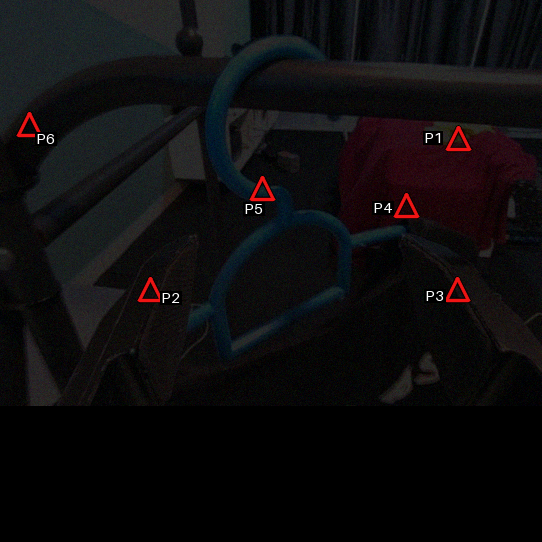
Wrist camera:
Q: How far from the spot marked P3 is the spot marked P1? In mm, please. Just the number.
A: 1459
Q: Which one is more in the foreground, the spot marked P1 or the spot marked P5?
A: spot marked P5
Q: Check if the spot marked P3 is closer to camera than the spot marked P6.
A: Yep
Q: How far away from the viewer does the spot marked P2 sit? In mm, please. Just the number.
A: 80
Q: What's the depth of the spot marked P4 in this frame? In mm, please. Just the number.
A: 1224
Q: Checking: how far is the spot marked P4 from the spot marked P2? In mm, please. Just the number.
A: 1254
